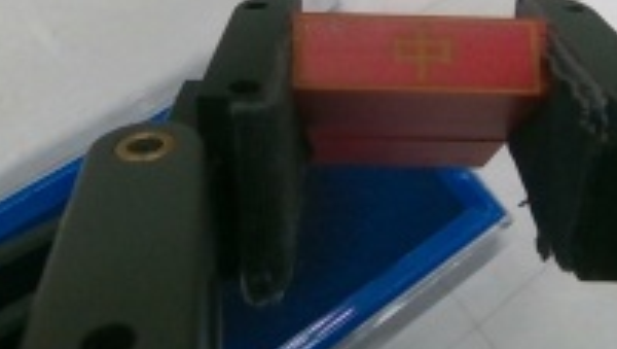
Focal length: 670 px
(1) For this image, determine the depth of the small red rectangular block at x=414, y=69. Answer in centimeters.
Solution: 9.7 centimeters
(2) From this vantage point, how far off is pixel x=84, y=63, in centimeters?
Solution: 22.1 centimeters
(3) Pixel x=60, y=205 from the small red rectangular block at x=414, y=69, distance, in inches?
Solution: 5.0 inches
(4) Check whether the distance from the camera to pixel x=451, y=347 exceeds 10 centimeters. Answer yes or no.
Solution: yes
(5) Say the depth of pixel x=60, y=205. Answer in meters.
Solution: 0.190 meters
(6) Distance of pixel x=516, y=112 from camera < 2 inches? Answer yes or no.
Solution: no
